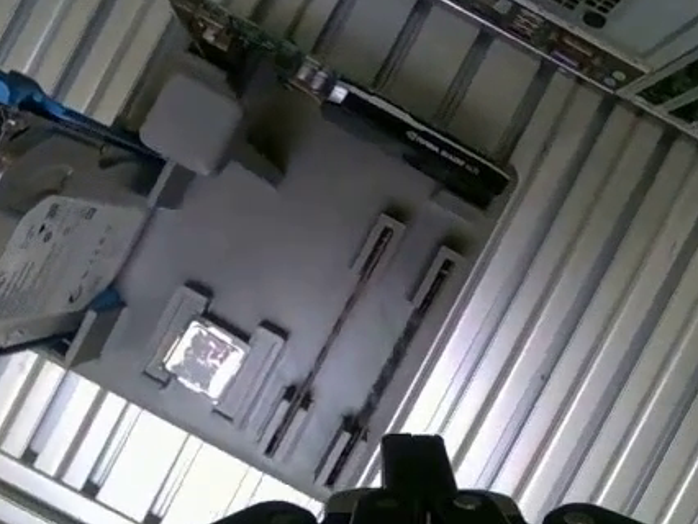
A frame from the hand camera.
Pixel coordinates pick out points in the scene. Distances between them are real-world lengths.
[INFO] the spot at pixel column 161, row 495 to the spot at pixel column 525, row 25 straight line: 12.8 inches
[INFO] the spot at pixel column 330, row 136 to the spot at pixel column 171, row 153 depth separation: 5.2 inches
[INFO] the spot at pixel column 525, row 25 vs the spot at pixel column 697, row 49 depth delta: 2.5 inches
